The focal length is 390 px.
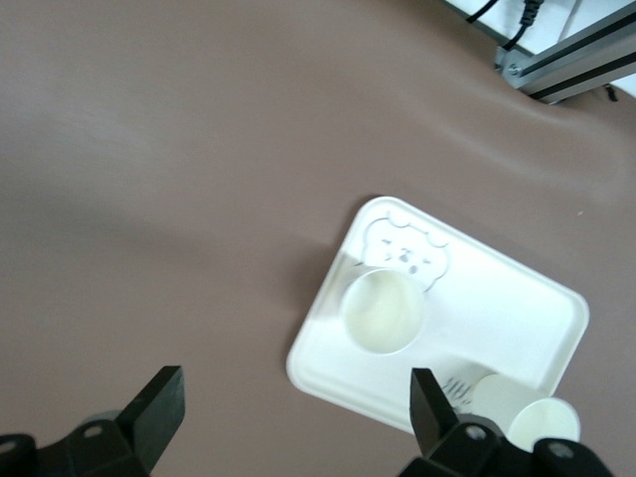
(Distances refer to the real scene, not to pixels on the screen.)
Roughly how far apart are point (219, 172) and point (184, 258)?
0.091 metres

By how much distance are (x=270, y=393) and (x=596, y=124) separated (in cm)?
47.1

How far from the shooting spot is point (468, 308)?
0.428 meters

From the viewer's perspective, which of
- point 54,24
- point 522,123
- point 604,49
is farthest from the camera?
point 522,123

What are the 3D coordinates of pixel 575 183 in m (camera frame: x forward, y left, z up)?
(0.439, -0.293, 0.068)

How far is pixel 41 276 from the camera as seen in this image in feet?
1.174

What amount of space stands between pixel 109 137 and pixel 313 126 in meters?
0.193

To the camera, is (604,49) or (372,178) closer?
(604,49)

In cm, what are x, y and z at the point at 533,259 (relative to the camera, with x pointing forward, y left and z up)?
(43.8, -24.3, -1.9)

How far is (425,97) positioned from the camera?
402 mm

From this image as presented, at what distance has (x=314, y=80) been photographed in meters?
0.383

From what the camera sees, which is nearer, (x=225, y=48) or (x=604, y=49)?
(x=604, y=49)

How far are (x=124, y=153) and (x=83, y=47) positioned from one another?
0.327 ft

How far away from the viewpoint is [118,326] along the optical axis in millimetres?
373

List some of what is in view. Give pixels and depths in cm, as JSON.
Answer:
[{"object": "bear", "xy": [405, 252], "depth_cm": 40.8}, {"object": "tray", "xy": [502, 293], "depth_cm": 43.3}]

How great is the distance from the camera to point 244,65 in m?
0.371

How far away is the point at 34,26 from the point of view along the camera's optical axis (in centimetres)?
34.0

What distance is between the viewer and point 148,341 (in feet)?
1.242
